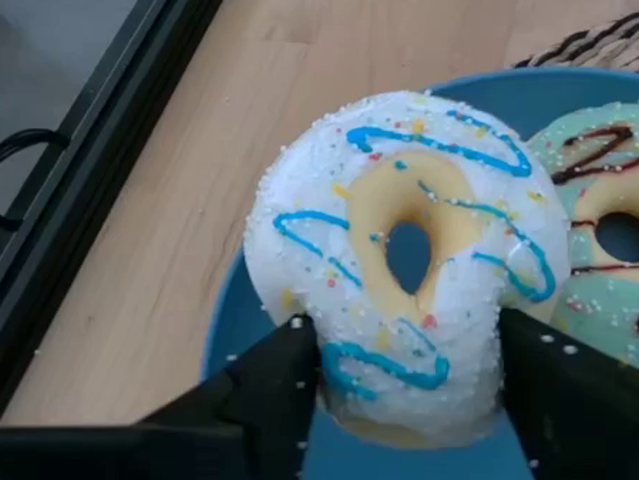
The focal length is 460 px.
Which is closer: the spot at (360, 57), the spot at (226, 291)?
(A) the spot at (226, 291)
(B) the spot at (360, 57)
(A)

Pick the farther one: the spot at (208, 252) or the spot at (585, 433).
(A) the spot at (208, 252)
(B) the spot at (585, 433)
(A)

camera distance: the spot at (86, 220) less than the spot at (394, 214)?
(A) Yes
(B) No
(B)

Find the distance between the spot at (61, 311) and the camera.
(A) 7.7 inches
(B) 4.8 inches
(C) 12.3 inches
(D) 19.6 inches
(A)

